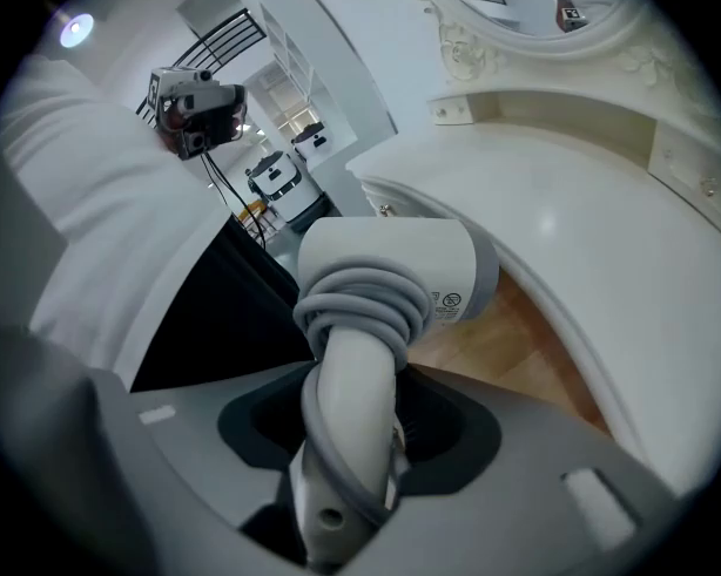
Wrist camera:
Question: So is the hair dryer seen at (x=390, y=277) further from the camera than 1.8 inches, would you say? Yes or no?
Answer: Yes.

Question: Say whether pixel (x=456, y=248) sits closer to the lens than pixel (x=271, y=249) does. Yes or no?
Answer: Yes.

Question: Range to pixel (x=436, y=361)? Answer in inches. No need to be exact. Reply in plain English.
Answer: The depth is 9 inches.

